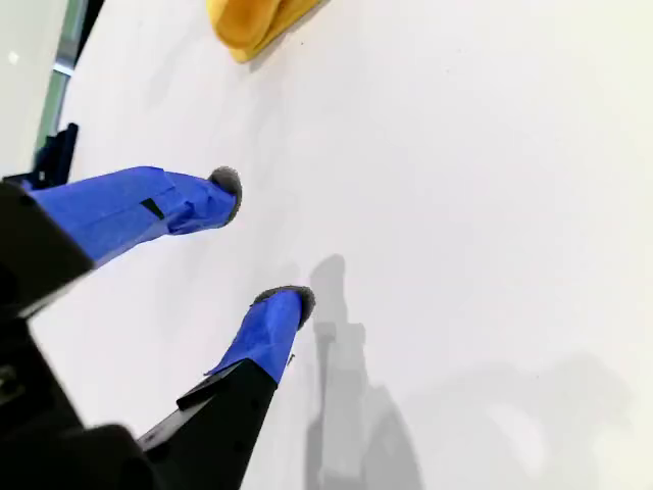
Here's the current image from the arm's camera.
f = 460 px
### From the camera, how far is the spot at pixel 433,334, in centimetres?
about 11.9 cm

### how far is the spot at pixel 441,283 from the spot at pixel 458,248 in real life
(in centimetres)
about 1.0 cm

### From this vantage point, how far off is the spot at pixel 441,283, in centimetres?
about 11.9 cm

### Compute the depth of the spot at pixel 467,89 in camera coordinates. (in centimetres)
about 12.6 cm

